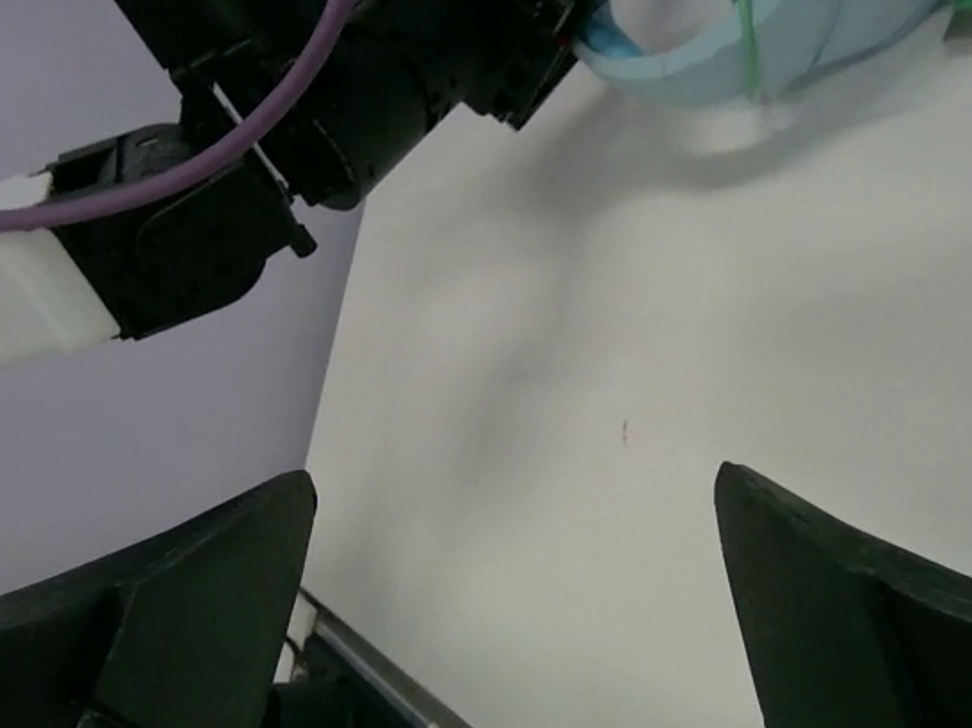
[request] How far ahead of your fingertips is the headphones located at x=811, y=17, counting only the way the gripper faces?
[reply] Around 20.4 cm to go.
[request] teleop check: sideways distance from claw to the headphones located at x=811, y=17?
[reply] Probably 11.2 cm right.
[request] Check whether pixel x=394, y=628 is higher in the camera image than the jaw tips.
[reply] No.
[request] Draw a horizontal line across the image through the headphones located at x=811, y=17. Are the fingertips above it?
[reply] No.
